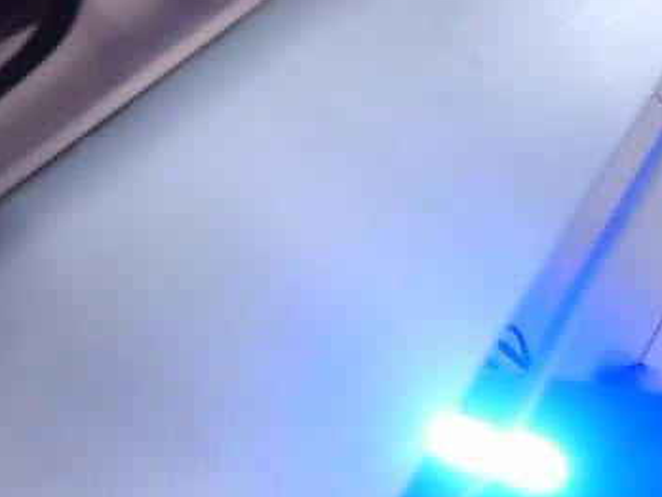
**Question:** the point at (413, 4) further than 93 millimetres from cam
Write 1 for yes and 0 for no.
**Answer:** 1

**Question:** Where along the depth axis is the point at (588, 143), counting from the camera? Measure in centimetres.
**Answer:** 21.0 centimetres

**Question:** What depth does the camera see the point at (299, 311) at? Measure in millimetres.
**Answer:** 178 millimetres

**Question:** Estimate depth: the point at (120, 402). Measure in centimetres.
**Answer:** 16.3 centimetres

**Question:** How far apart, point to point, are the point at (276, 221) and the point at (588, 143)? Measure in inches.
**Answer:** 3.3 inches

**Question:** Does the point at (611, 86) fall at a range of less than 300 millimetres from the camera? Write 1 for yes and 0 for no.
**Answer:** 1

